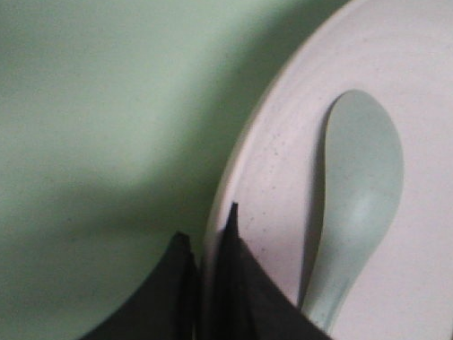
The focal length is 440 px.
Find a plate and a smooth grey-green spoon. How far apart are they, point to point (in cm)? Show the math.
Plate: pixel (413, 42), depth ≈ 18.3 cm
Smooth grey-green spoon: pixel (364, 154), depth ≈ 17.0 cm
Gap across the image ≈ 5.3 cm
Depth gap = 18.3 − 17.0 = 1.3 cm
Total distance = √(gap across the image² + depth gap²) = √(5.3² + 1.3²) = 5.5 cm
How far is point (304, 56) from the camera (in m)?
0.150
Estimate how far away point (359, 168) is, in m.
0.168
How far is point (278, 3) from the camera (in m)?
0.174
